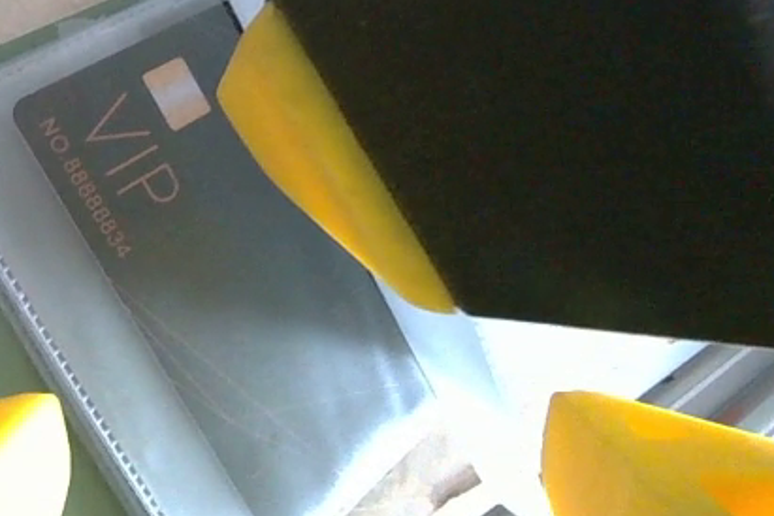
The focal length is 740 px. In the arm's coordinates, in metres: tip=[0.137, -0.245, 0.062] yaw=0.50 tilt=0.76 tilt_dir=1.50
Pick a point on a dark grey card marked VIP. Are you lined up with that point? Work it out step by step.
Dark grey card marked VIP: at (213, 302)
Going straight down, the gripper lands at: (199, 391)
Gap right in the image ≈ 0.001 m
Gap up in the image ≈ 0.015 m
Image right, in the arm's axes = (cos(yaw), sin(yaw)) = (cos(0.50), sin(0.50)) = (0.878, 0.479)
Image up, in the arm's axes = (-sin(yaw), cos(yaw)) = (-0.479, 0.878)
Move = gap right × image right + gap up × image up = 0.001 × (0.878, 0.479) + 0.015 × (-0.479, 0.878) = (-0.006, 0.014) m
Goal = tip + move = (0.137, -0.245) + (-0.006, 0.014) = (0.131, -0.231) m
Length of the move = √((-0.006)² + 0.014²) = 0.015 m
Lined up (within 0.02 m)? 0.015 < 0.02, so yes
